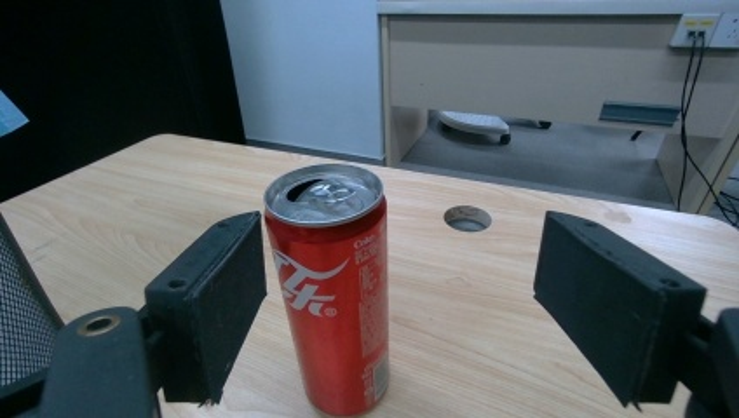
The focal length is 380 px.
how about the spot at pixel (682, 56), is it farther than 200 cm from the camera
Nope
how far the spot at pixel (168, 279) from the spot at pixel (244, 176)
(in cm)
46.4
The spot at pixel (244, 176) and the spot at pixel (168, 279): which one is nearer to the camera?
spot at pixel (168, 279)
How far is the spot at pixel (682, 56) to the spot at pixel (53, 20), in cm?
189.5
